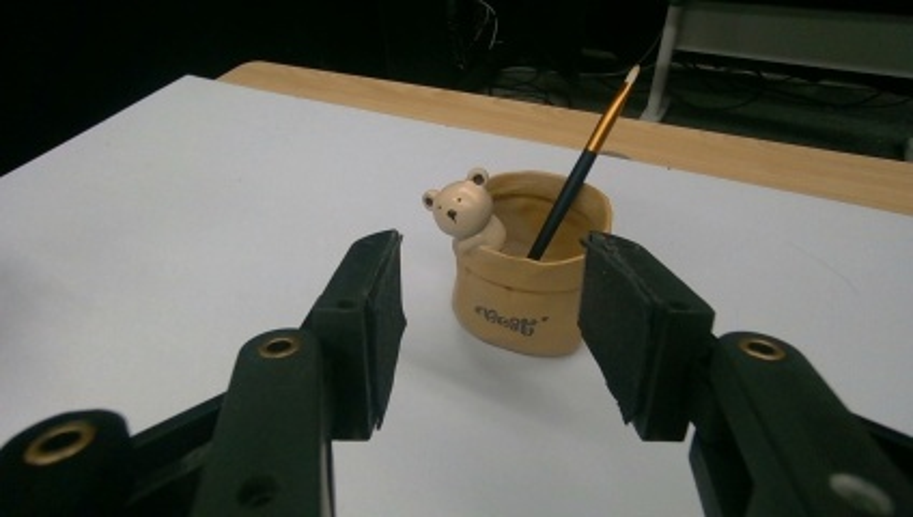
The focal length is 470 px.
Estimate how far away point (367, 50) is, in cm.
149.4
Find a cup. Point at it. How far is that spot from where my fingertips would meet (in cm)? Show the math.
Where the fingertips would meet: at (492, 285), depth ≈ 11.2 cm
Cup: at (515, 291), depth ≈ 22.3 cm
Forward = object depth − fingertip depth = 22.3 − 11.2 = 11.1 cm
Right of the fingertips ≈ 2.0 cm
Down from the fingertips ≈ 0.9 cm
Total distance = √(forward² + right² + down²) = √(11.1² + 2.0² + 0.9²) = 11.3 cm
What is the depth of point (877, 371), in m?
0.234
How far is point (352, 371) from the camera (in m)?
0.077
